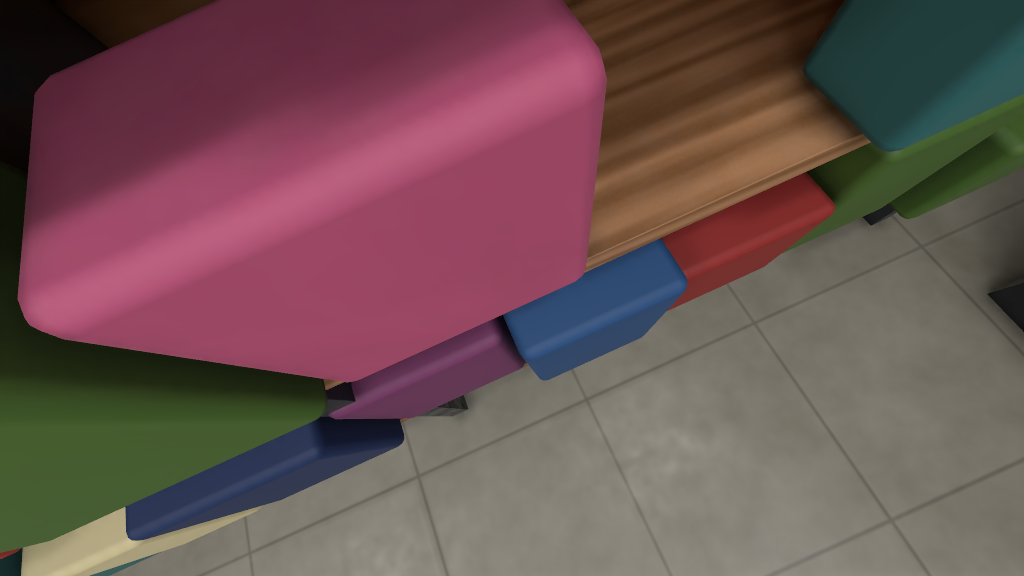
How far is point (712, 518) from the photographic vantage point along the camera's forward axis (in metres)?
1.072

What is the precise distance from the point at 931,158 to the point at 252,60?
0.958m

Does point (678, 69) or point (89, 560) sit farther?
point (89, 560)

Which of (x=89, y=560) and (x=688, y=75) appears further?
(x=89, y=560)

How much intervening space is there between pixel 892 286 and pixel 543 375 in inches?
48.80

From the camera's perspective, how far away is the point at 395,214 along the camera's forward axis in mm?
199

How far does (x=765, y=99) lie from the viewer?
48.6cm

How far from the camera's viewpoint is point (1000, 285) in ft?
3.795

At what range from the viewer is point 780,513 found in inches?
41.46

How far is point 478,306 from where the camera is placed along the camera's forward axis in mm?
370

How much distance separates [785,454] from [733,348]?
32.3 cm

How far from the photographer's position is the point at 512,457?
1199 mm

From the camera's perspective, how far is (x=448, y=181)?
0.193 m

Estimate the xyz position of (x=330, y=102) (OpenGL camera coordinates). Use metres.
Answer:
(-0.089, 0.091, -0.184)

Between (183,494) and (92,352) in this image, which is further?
(183,494)

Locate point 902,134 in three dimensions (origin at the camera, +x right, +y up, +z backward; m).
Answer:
(0.420, 0.165, -0.404)

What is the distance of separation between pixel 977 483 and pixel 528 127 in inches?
63.54

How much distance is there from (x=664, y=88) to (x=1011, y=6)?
0.290 meters

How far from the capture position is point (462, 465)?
47.74 inches

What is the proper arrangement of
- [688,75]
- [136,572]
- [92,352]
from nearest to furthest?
[92,352] < [688,75] < [136,572]

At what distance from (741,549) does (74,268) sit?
1.410 meters

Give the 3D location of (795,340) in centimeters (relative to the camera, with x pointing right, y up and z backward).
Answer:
(89.7, -16.6, -119.0)

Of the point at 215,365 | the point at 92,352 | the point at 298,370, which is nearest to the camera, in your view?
the point at 92,352
